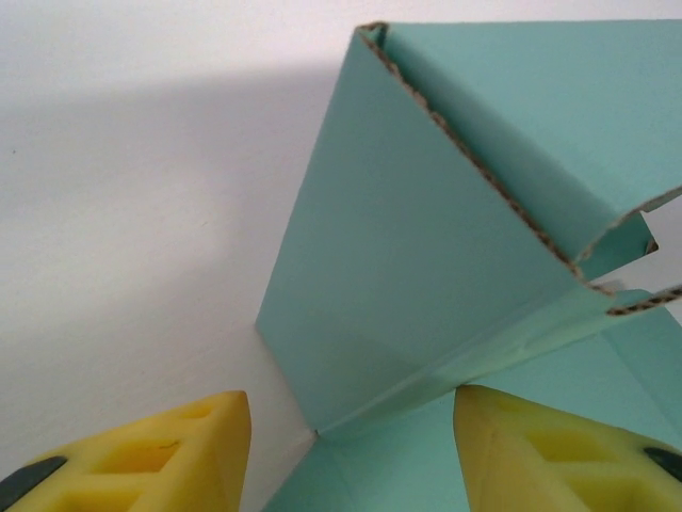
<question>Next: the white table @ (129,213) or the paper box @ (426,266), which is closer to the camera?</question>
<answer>The paper box.</answer>
